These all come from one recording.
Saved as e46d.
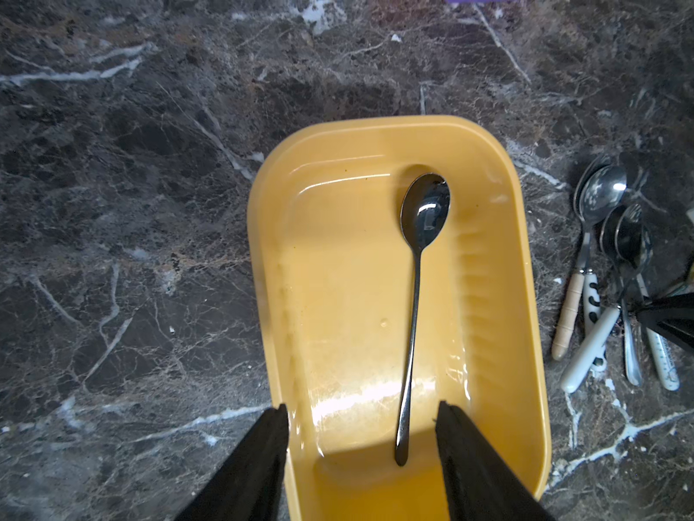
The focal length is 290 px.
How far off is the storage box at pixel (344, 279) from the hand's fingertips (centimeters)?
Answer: 13.0
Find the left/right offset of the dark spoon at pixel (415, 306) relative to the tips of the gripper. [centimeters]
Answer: right 4.5
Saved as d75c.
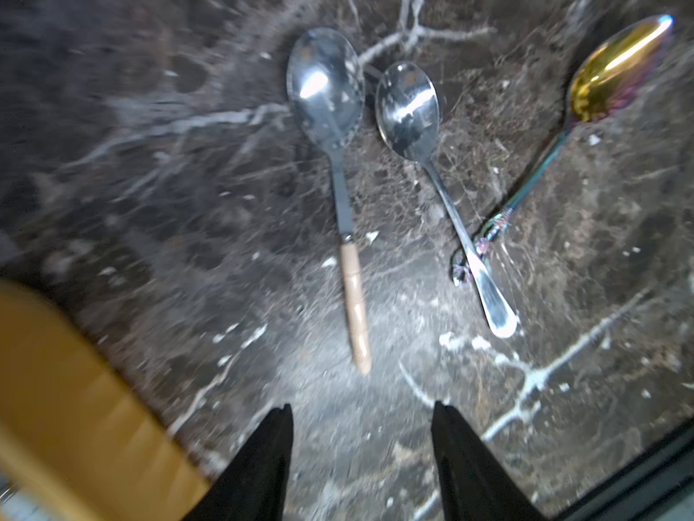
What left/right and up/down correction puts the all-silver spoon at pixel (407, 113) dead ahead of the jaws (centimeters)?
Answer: right 2.7, then up 8.0
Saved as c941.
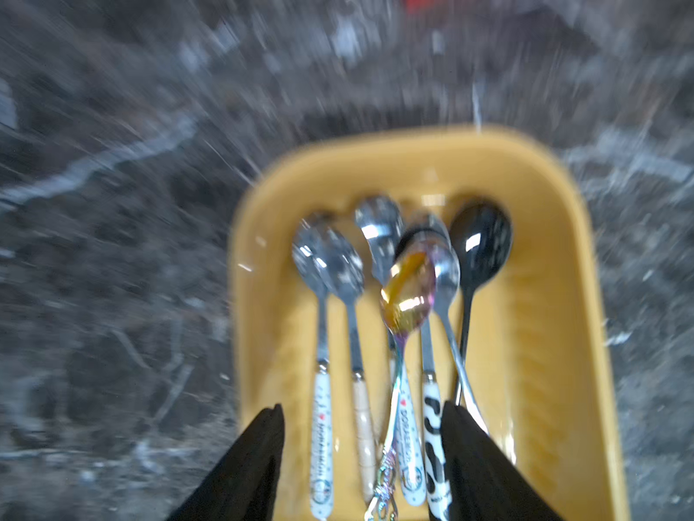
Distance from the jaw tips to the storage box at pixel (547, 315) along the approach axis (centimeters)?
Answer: 6.0
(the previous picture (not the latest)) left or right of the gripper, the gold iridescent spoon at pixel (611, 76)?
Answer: right
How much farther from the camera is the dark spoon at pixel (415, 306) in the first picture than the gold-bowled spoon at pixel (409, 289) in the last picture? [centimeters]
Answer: 6.9
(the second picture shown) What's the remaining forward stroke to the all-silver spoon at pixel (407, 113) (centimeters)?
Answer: 10.9
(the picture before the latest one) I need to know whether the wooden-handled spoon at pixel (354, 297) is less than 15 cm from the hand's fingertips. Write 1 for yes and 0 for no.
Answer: 1
